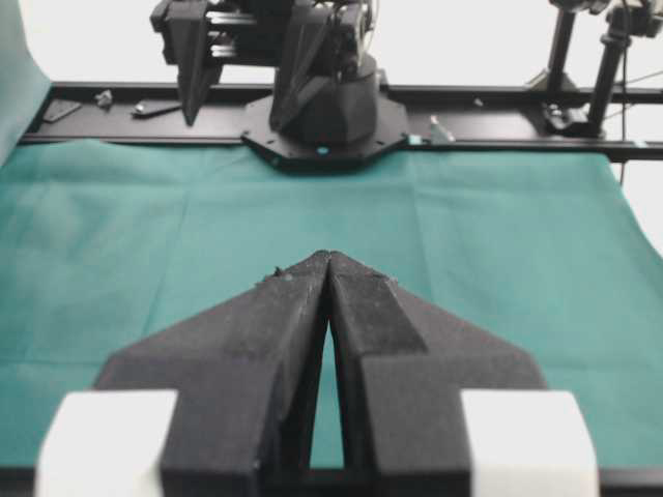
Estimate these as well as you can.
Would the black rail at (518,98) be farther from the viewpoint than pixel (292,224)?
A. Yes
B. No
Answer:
A.
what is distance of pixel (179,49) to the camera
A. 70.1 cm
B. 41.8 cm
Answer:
B.
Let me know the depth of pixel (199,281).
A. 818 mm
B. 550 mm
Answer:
B.
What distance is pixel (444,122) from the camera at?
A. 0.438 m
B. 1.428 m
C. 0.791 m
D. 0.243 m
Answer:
C.
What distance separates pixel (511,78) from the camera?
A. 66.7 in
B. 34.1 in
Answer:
B.
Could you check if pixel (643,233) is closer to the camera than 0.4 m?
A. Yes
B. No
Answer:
B.
